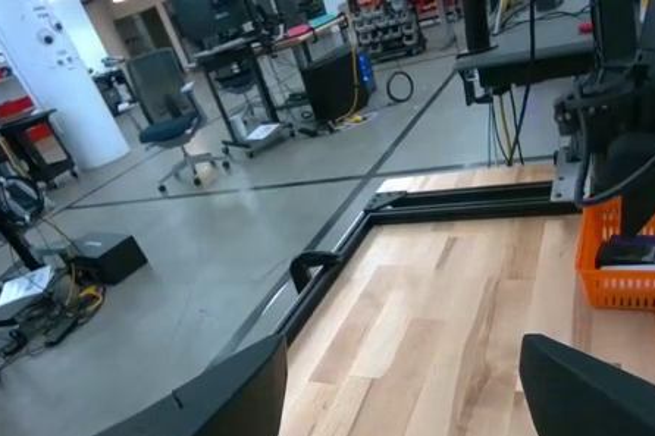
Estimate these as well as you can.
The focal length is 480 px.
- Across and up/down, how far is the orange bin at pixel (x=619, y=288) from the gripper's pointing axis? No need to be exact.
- right by 24 centimeters and down by 12 centimeters
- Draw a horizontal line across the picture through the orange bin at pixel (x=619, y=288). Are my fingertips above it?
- no
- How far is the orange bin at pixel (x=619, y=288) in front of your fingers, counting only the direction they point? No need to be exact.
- 33 centimeters
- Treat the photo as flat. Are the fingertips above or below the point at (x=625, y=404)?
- above
